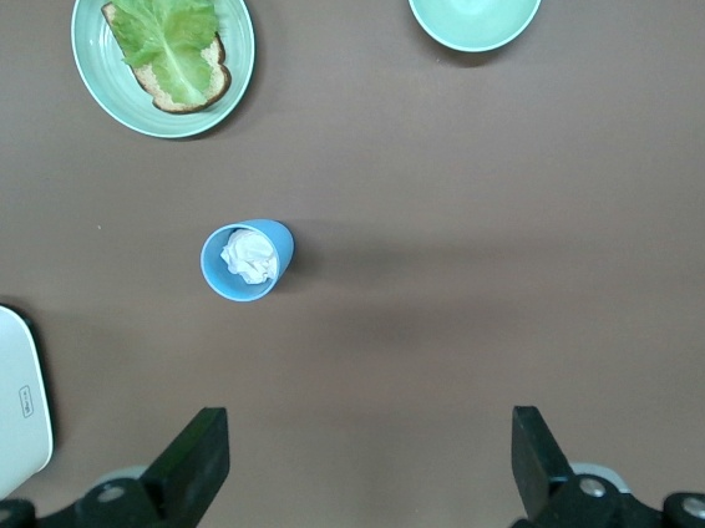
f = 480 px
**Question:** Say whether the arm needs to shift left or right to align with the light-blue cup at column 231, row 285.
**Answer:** left

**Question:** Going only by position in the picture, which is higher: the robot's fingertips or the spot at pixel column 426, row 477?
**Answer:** the robot's fingertips

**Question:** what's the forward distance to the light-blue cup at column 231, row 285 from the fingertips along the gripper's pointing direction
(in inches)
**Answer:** around 13.4 in

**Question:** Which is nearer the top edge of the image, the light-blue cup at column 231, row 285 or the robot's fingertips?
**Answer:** the light-blue cup at column 231, row 285

